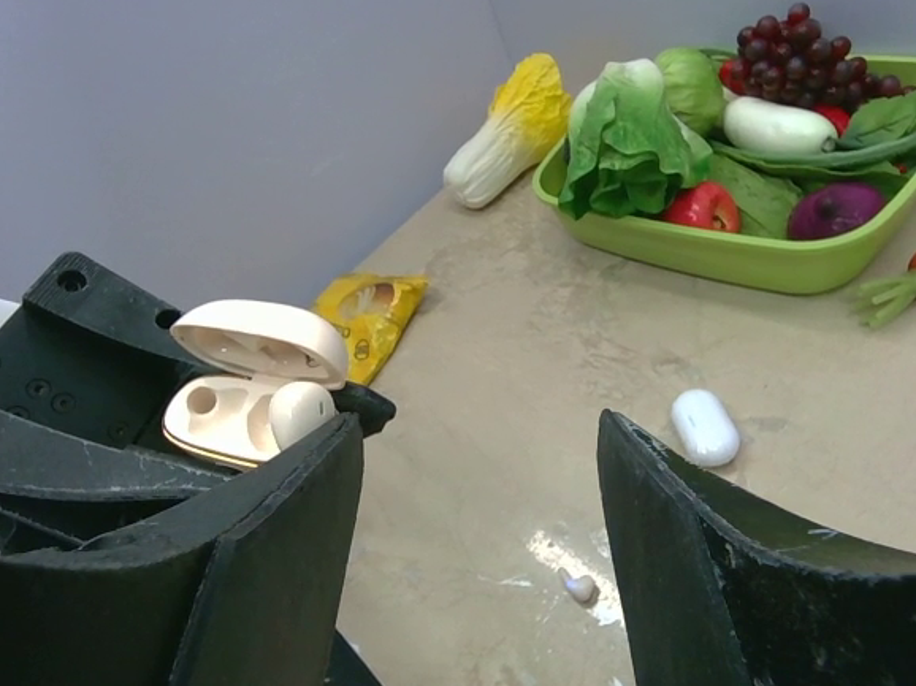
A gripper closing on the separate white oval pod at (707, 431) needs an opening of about 0.037 meters.
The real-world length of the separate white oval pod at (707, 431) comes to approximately 0.063 meters.
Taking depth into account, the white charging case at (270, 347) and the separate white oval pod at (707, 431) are 0.379 meters apart.
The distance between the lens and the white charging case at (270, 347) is 0.161 meters.
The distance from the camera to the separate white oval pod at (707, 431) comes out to 0.462 meters.
